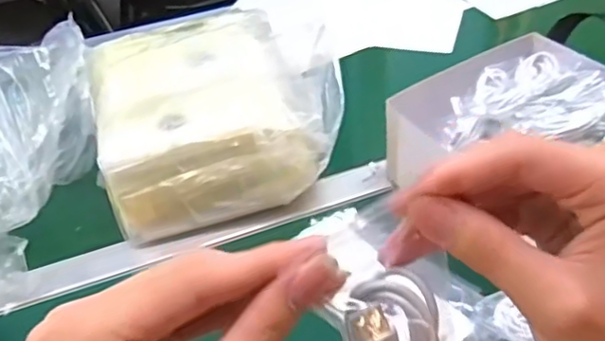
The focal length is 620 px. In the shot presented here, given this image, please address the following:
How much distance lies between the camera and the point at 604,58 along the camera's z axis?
69.2 centimetres

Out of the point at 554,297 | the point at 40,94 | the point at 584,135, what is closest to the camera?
the point at 554,297

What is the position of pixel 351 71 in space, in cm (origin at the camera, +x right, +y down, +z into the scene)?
(6.7, -13.4, 83.7)

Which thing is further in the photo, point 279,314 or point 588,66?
point 588,66

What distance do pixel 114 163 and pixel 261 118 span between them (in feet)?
0.44

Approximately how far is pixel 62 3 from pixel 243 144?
1.05 meters

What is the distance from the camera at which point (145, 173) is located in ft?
1.79

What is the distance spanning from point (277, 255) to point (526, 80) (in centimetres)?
41.4

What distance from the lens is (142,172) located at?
0.55m

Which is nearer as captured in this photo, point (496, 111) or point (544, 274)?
point (544, 274)

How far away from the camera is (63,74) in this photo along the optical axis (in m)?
0.58

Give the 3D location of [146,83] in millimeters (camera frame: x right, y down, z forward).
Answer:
(-145, -80, 588)

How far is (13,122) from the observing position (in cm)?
53.6

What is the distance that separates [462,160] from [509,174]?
1.6 centimetres

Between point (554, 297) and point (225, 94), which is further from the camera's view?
point (225, 94)

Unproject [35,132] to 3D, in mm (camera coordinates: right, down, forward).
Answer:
(-227, -32, 543)

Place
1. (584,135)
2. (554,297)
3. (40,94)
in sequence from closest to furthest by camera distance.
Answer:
1. (554,297)
2. (584,135)
3. (40,94)

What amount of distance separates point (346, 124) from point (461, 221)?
0.65m

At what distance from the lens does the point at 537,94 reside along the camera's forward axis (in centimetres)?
54.9

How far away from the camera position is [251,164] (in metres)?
0.57

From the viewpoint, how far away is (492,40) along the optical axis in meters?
0.85

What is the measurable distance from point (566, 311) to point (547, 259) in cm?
1.8

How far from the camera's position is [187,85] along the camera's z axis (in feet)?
1.90
